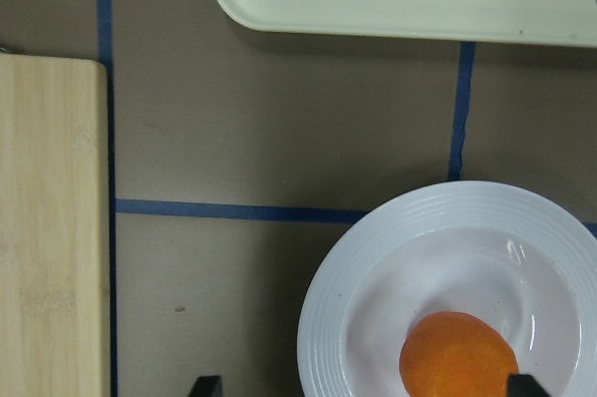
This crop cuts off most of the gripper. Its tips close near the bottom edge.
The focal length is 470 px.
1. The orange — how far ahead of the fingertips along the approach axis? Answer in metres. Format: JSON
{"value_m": 0.113}
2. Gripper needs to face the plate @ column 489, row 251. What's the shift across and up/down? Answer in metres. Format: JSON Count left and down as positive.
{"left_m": -0.099, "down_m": -0.018}
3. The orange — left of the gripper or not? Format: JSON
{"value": false}
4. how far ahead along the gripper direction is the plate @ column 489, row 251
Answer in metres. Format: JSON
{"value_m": 0.161}
